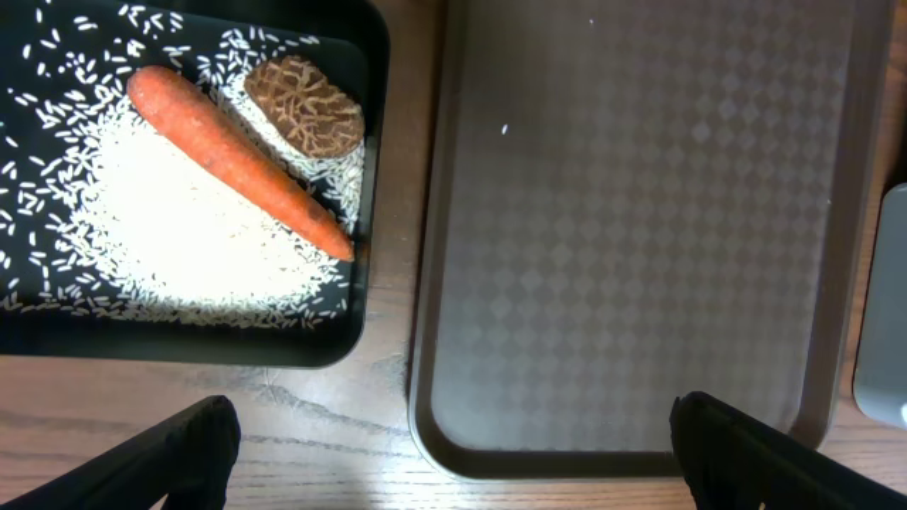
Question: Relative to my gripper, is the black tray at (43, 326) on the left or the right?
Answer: left

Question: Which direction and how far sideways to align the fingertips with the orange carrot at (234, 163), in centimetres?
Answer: 11.1 centimetres to the left

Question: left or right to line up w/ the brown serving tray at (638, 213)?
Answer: right

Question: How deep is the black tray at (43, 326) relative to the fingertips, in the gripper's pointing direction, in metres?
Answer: 0.125 metres

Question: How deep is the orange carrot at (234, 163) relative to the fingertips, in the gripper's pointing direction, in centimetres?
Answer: 15.6 centimetres

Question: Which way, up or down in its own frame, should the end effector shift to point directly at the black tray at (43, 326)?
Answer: down

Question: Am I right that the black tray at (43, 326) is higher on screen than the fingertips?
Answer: yes

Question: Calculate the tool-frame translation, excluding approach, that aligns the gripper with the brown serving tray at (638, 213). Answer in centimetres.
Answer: 11.8 centimetres to the right, 3.4 centimetres down

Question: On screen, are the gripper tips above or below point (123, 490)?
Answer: above

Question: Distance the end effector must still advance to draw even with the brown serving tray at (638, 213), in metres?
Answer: 0.209 metres

